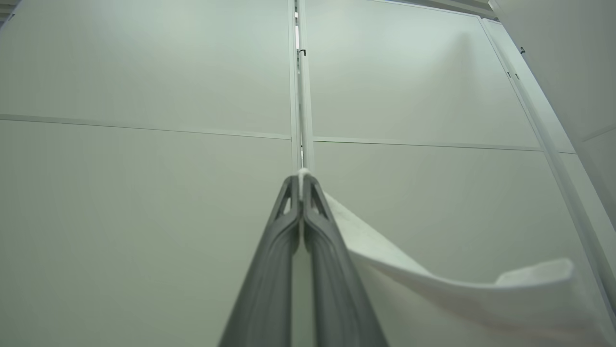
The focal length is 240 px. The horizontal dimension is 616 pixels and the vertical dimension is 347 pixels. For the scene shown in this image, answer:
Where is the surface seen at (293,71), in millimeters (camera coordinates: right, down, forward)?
(-46, -277, 699)

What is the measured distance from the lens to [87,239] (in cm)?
41.8

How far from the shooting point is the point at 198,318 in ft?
1.308

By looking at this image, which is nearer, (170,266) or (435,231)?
(170,266)

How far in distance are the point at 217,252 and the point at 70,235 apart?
0.887ft

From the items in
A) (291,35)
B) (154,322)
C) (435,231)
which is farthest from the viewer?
(291,35)

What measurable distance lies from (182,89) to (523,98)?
3.739 ft

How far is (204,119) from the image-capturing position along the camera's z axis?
1.902 ft

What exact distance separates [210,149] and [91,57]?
0.418 metres

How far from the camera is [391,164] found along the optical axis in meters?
0.613

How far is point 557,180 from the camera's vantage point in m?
0.705

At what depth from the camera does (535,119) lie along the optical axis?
31.41 inches

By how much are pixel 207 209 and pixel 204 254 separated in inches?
3.43

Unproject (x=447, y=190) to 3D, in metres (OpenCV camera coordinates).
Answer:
(0.360, 0.067, 0.608)

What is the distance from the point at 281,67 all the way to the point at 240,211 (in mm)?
442

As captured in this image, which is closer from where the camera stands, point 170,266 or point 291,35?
point 170,266

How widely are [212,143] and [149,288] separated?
31.3 centimetres

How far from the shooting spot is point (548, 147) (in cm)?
75.4

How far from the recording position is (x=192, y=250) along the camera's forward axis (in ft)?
1.456

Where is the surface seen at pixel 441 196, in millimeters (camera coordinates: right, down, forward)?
(337, 81, 597)

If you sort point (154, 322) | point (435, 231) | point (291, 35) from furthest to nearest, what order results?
point (291, 35) > point (435, 231) > point (154, 322)

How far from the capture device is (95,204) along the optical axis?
0.448 m

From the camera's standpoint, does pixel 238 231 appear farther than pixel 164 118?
No
